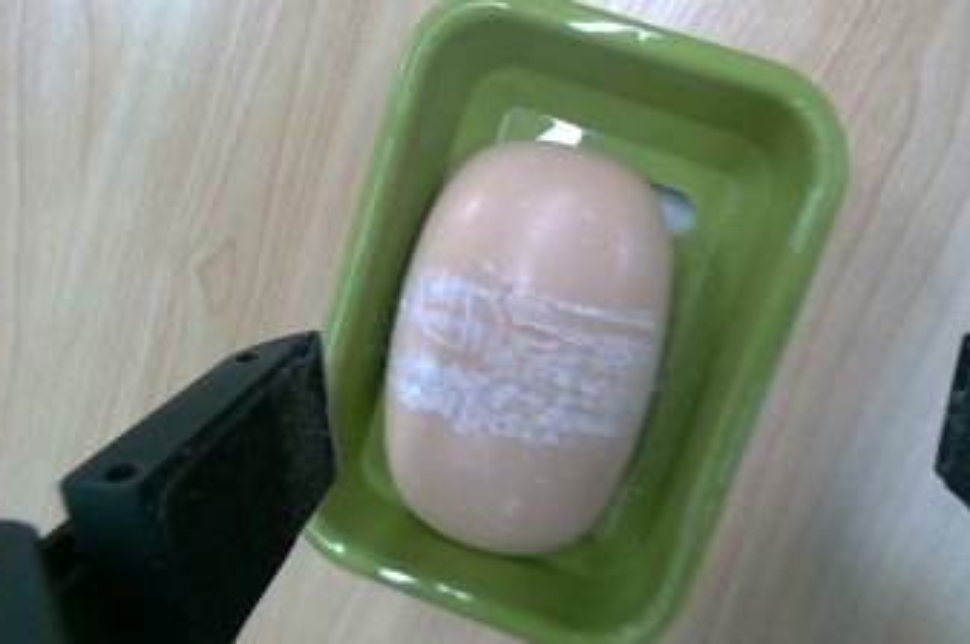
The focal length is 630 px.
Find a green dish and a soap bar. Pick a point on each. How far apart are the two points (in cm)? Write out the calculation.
Green dish: pixel (533, 67), depth: about 13.0 cm
Soap bar: pixel (525, 352), depth: about 12.1 cm
Offset in the image plane: about 5.9 cm
Depth offset = 13.0 - 12.1 = 0.9 cm
Straight-line distance = sqrt(offset in the image plane^2 + depth offset^2) = sqrt(5.9^2 + 0.9^2) = 6.0 cm
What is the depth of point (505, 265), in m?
0.120
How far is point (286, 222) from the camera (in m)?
0.165
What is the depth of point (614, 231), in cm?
12.0
